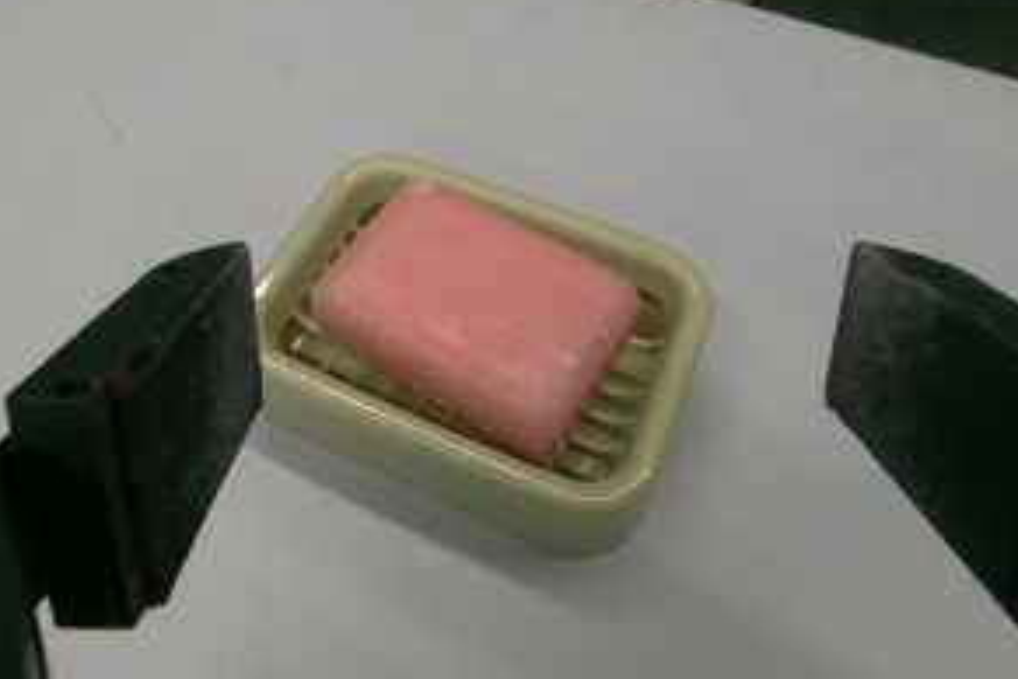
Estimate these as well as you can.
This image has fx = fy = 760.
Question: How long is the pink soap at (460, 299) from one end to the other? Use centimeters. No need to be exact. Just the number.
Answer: 7

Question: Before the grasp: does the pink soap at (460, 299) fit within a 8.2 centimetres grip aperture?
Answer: Yes.

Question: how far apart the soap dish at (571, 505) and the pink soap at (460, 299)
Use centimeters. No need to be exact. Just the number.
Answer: 6

